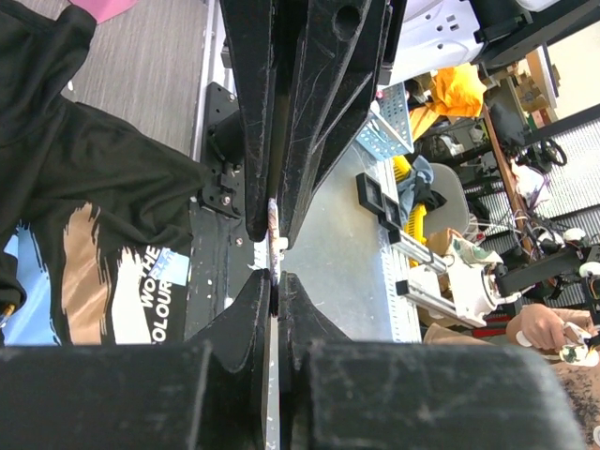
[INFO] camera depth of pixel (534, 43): 42 centimetres
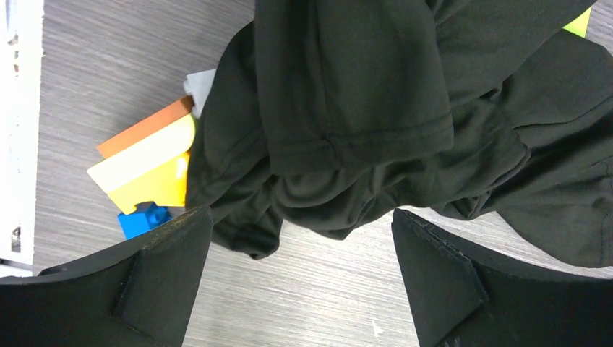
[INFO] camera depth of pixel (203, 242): 14 centimetres
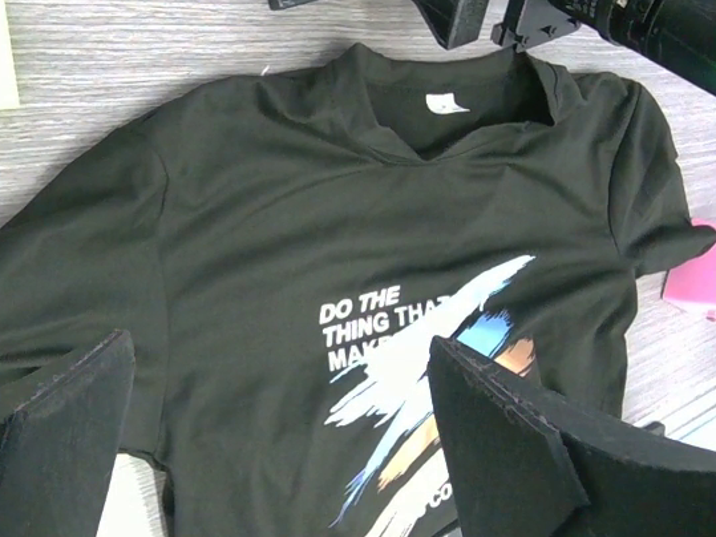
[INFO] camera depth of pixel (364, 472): 42 centimetres
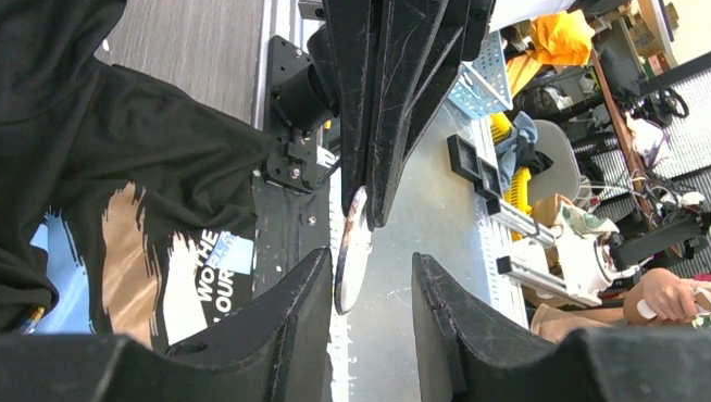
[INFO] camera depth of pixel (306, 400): 9 centimetres
